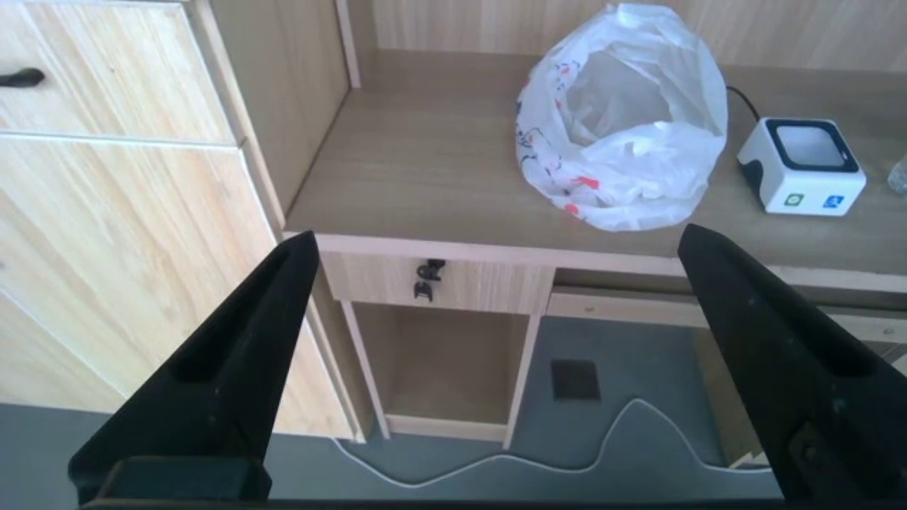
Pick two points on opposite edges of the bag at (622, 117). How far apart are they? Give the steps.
Actual size: about 24.1 cm
Edge pixels: (517, 117), (726, 117)
Apparent size = 726 - 517 = 209 px
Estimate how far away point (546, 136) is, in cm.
53.7
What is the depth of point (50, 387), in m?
0.984
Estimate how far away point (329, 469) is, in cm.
103.7
